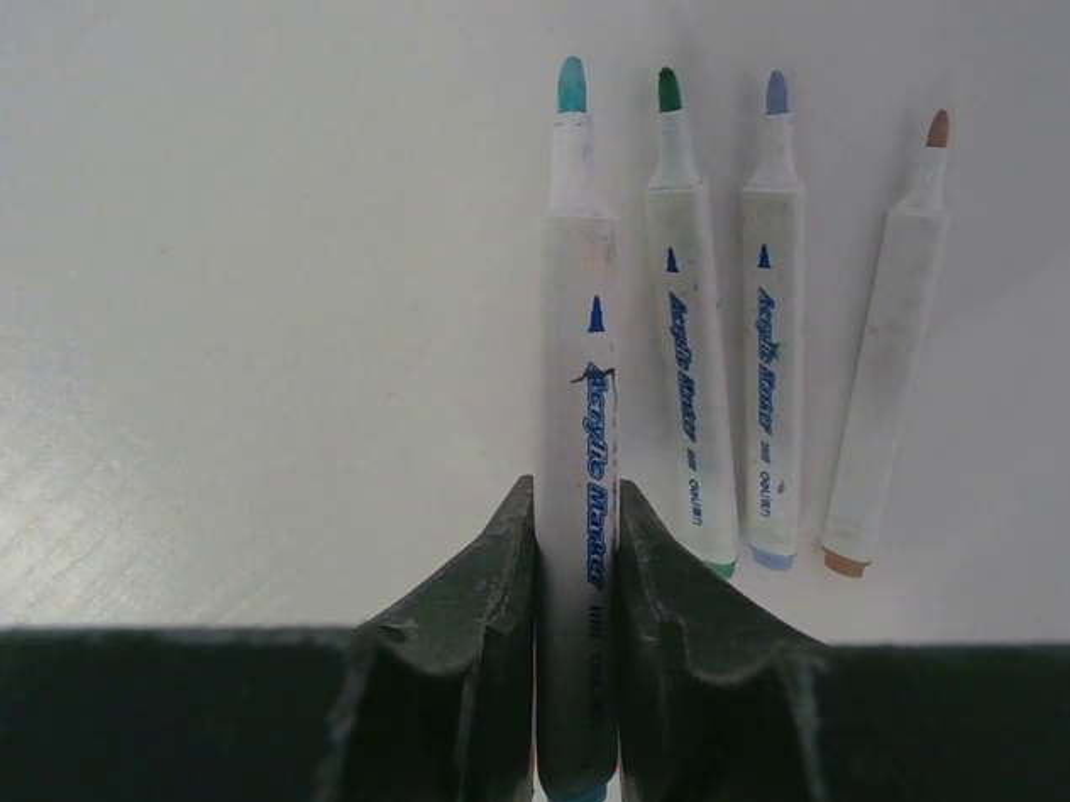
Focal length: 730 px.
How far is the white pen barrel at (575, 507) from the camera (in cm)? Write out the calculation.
Actual span: about 1.2 cm
Opposite edges: (535, 507), (618, 507)
Apparent span = 618 - 535 = 83 px
Depth = focal length * actual span / apparent span = 730 * 1.2 / 83 = 10.6 cm
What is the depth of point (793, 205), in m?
0.145
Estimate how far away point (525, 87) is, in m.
0.125
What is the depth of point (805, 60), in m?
0.139
